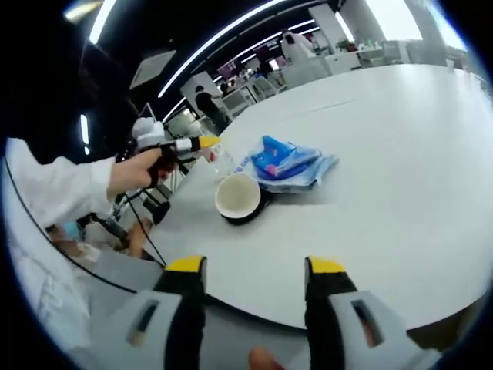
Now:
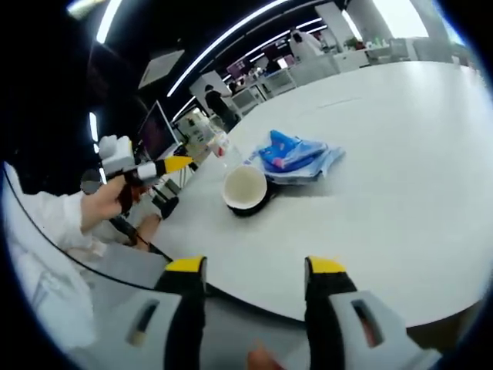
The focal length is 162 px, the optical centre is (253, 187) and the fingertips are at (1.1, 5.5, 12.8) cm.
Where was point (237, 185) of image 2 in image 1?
[230, 194]
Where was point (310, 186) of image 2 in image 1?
[304, 194]
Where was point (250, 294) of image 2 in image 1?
[249, 303]
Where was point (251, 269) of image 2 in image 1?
[248, 278]
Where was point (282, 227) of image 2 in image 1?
[277, 236]
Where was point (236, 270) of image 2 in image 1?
[232, 279]
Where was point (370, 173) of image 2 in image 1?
[365, 181]
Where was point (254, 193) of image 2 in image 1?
[248, 201]
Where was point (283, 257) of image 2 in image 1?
[279, 266]
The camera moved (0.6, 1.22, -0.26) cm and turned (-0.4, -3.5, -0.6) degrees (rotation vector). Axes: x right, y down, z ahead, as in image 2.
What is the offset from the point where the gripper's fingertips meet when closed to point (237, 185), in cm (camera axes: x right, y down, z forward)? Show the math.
In image 1: (230, 194)
Lens distortion: small
Without the rotation = (230, 194) rotated by (0.4, 3.5, 0.6) degrees = (240, 193)
Disparity in y = 193 - 185 = 8 px, too small to triangulate
Depth by eye ≈ 27.6 cm
Right of the camera = (x - centre x) * depth / focal length = (237 - 253) * 27.6 / 162 = -2.7 cm
Down from the camera = (y - centre y) * depth / focal length = (185 - 187) * 27.6 / 162 = -0.3 cm
Offset = (right, down, depth) - fingertips = (-2.7, -0.3, 27.6) - (1.1, 5.5, 12.8) = (-3.8, -5.8, 14.8) cm
Would the fingertips close on that exact spot? no
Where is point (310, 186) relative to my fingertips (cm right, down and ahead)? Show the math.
In image 1: (304, 194)
Lens distortion: small
Without the rotation = (304, 194) rotated by (0.4, 3.5, 0.6) degrees = (315, 194)
Disparity in y = 194 - 186 = 8 px, too small to triangulate
Depth by eye ≈ 25.6 cm
Right of the camera ≈ 9.5 cm
Down from the camera ≈ -0.2 cm
Offset = (right, down, depth) - fingertips = (9.5, -0.2, 25.6) - (1.1, 5.5, 12.8) = (8.4, -5.7, 12.8) cm
Would the fingertips close on that exact spot? no
